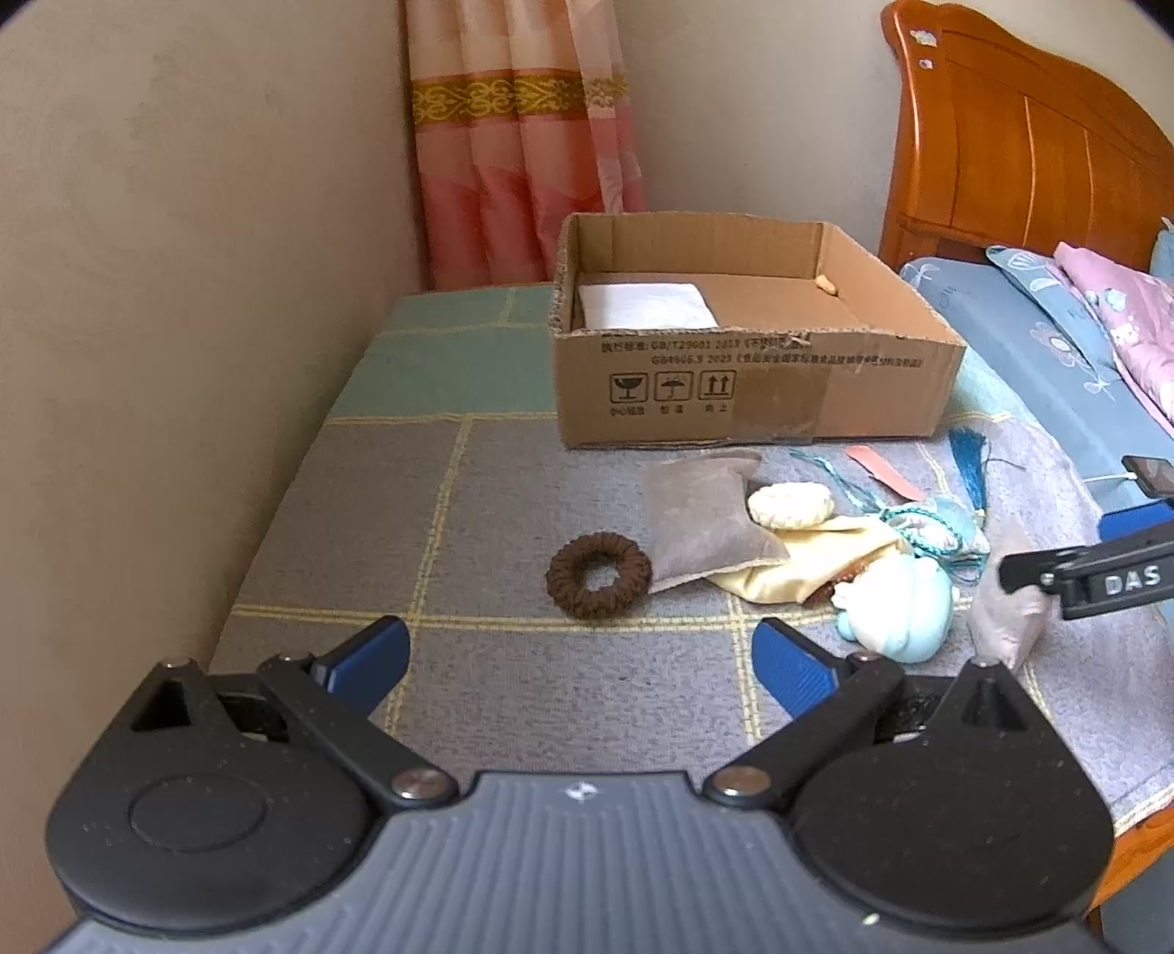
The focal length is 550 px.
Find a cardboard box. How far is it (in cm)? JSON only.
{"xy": [800, 362], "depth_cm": 27.7}
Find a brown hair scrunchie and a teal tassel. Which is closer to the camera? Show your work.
Brown hair scrunchie: at (572, 597), depth ~ 23.4 cm
Teal tassel: at (968, 445), depth ~ 30.6 cm
Compare the depths: 23.4 < 30.6
Closer: brown hair scrunchie
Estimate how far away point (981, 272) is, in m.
0.87
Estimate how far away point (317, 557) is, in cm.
27.0
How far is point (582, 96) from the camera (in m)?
0.59
